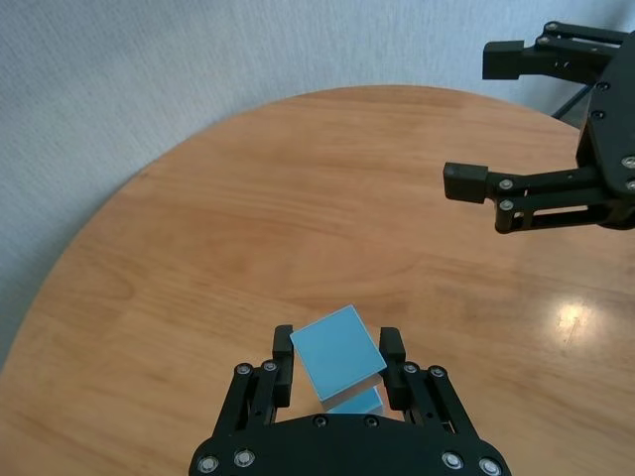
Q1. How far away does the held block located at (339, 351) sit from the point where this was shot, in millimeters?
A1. 152 millimeters

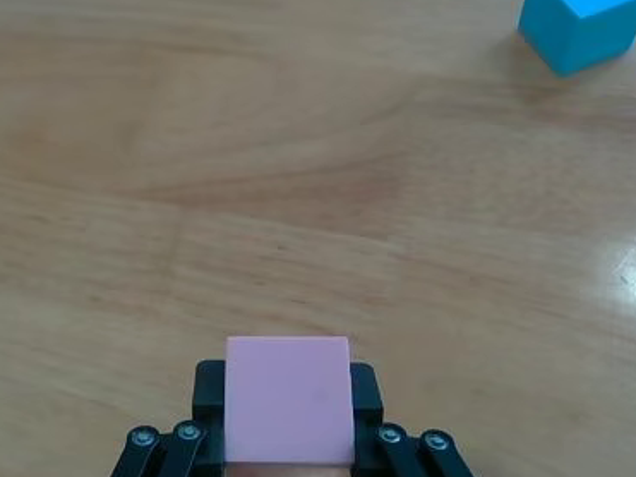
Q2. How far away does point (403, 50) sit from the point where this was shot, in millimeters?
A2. 275 millimeters

